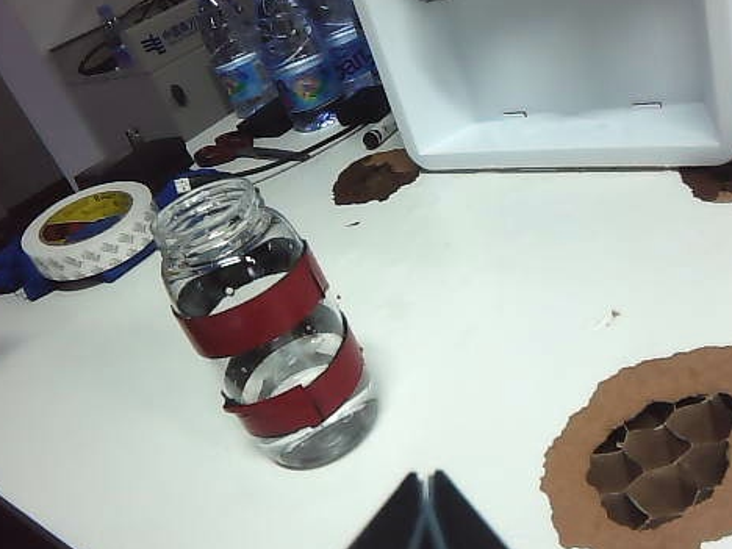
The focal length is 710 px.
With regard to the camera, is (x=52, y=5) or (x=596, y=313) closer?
(x=596, y=313)

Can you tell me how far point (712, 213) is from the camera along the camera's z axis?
376 millimetres

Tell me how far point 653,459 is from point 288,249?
0.17 meters

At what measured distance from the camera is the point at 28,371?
1.770ft

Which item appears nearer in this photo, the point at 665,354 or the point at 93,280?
the point at 665,354

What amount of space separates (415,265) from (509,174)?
113 millimetres

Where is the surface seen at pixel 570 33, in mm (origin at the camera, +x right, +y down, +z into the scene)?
(132, -155, 460)

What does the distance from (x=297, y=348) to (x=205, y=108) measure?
1.85m

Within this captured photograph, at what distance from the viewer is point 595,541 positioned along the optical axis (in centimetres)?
24.0

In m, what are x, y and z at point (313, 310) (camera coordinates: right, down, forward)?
(-0.022, 0.015, 0.304)

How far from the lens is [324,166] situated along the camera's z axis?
67.1 centimetres

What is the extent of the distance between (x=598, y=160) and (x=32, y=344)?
0.45m

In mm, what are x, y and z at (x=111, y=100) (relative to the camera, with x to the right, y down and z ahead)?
(-734, -502, 2155)

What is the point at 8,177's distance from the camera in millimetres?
3934

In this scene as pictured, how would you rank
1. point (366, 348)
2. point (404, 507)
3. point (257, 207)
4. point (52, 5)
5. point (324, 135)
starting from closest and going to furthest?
point (404, 507) → point (257, 207) → point (366, 348) → point (324, 135) → point (52, 5)

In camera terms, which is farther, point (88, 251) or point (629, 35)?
point (88, 251)

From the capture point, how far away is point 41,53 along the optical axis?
88.86 inches

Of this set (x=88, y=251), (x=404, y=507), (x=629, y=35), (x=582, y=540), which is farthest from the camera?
(x=88, y=251)

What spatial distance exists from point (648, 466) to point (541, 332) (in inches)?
3.92

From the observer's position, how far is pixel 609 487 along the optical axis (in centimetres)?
25.7

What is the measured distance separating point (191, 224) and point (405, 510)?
221 mm

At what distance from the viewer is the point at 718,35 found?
1.243 ft

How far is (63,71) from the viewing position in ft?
7.46
